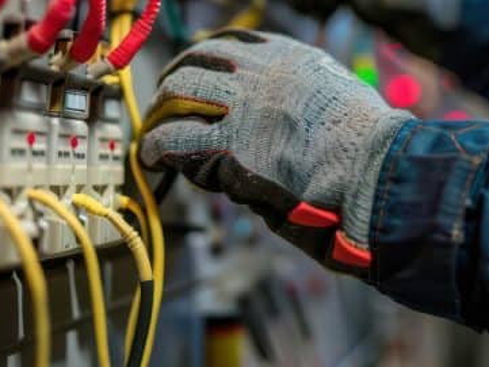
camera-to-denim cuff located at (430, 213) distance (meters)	0.448
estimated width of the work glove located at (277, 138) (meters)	0.099
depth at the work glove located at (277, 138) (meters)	0.485
